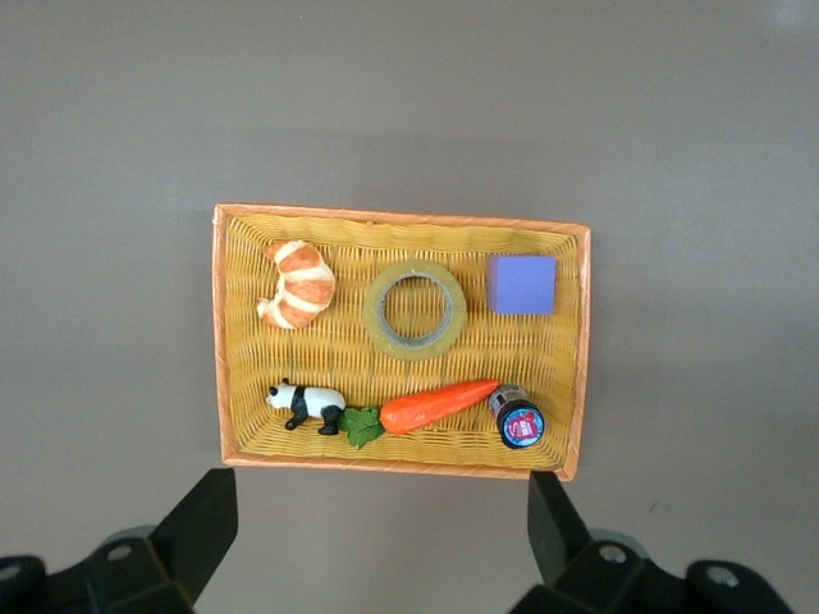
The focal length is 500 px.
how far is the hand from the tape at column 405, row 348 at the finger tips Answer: Around 37.8 centimetres.
